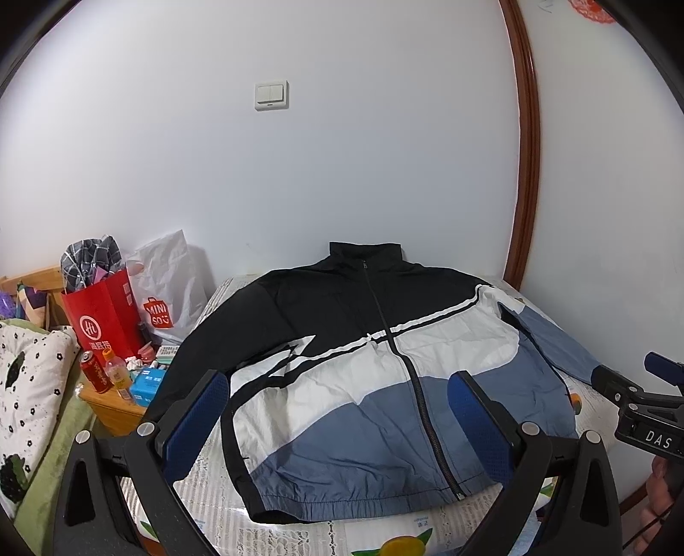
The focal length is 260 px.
Tell me the distance from the viewpoint to the zipped jacket @ (364,385).
[1] 37.0 centimeters [2] 16.9 centimeters

[1] 37.0 centimeters

How far does the camera sit from the white Miniso bag @ (167,291)?
[1] 60.3 centimeters [2] 33.5 centimeters [3] 196.0 centimeters [4] 108.7 centimeters

[1] 60.3 centimeters

Depth ordering question: the spot at (150,216) in front of the spot at (293,332) relative to the camera?
[1] No [2] Yes

[1] No

Give me the direct distance from the spot at (263,483) to the zipped jacket @ (364,385).
[1] 20.3 centimeters [2] 12.3 centimeters

[1] 20.3 centimeters

